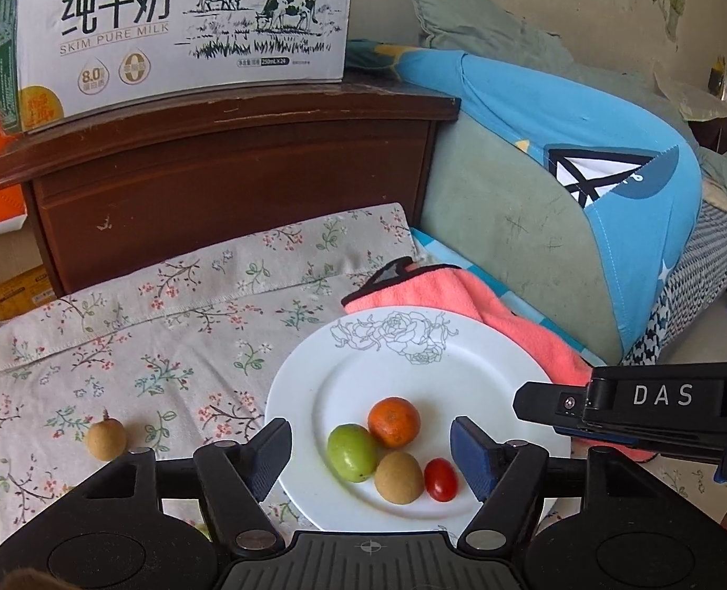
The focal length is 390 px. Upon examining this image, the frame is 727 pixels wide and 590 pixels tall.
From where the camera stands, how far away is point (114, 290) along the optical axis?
0.978 feet

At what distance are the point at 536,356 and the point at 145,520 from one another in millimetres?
292

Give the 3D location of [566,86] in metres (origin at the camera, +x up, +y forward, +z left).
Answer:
(0.211, 0.311, -0.196)

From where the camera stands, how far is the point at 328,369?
27.3cm

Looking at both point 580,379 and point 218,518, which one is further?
point 580,379

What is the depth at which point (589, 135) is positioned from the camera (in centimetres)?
29.7

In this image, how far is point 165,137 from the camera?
27.9cm

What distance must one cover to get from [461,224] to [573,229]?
0.520 ft

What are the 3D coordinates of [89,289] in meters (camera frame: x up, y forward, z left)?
(0.011, 0.292, 0.247)

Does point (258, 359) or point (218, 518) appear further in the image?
point (258, 359)

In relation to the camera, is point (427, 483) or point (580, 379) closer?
point (427, 483)

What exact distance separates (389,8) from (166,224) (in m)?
0.634

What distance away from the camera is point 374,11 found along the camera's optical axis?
2.081 ft

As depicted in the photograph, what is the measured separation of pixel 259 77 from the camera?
347 millimetres

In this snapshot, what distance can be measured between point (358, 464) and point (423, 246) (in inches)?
12.33

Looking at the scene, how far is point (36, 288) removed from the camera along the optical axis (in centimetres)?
39.0

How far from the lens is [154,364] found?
0.895 ft

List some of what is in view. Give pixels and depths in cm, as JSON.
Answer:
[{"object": "white plate", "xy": [477, 357], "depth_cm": 28.9}, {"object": "brown fruit", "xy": [398, 476], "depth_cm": 19.0}, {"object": "green fruit", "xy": [352, 453], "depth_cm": 20.2}, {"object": "dark wooden cabinet", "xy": [225, 178], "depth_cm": 34.5}, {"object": "milk carton box", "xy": [172, 37], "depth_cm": 27.6}, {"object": "red cherry tomato", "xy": [440, 479], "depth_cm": 19.6}]
